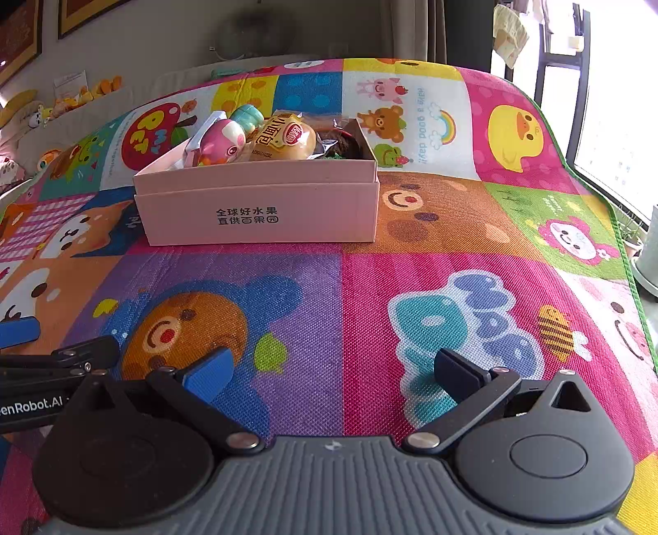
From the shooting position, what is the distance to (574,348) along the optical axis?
0.494 feet

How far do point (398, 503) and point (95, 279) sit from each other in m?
0.272

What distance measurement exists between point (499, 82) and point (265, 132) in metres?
0.436

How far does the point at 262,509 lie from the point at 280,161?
202mm

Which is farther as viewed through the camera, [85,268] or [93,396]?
[85,268]

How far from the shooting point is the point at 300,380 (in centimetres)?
14.6

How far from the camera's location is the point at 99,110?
34.90 inches

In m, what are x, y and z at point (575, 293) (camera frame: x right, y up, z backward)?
(0.208, -0.013, -0.201)

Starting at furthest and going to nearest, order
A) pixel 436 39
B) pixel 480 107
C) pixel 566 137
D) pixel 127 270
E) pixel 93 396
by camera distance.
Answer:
pixel 566 137 > pixel 436 39 > pixel 480 107 > pixel 127 270 > pixel 93 396

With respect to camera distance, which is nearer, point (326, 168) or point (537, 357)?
point (537, 357)

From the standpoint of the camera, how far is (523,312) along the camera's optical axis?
0.177 meters

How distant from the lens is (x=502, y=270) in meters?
0.212

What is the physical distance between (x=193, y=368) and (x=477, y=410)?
92 mm

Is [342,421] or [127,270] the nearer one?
[342,421]

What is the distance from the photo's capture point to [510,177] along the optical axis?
0.384m

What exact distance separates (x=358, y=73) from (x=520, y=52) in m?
1.198

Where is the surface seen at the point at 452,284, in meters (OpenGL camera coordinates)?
(0.083, -0.004, -0.200)

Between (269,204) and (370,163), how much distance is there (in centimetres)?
7.9

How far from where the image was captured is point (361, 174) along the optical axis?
20.7 centimetres

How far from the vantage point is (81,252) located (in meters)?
0.239

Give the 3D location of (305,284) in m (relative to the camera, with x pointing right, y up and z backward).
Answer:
(-0.018, -0.003, -0.203)

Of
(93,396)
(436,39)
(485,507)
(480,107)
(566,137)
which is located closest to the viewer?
(485,507)

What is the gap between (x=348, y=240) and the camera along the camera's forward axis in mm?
237
